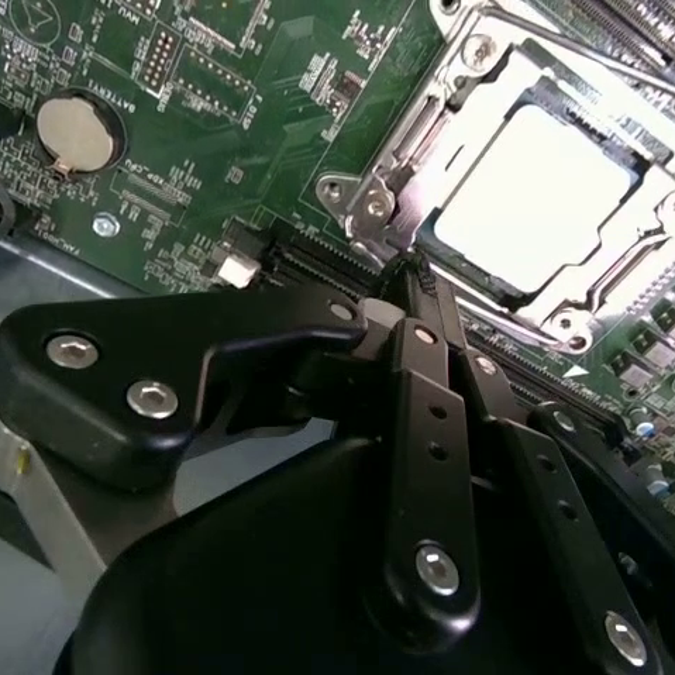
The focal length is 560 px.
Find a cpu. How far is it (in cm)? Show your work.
Pixel: (534, 190)
Endpoints: (488, 272), (585, 135)
Size in the image = √((585 − 488)² + (272 − 135)²) = 168 px
Physical size ≈ 4.5 cm
Distance = focal length × physical size ÷ size in the image = 560 × 4.5 ÷ 168 = 15.0 cm
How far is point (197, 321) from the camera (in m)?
0.091
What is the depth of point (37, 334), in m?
0.073
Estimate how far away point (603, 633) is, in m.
0.064
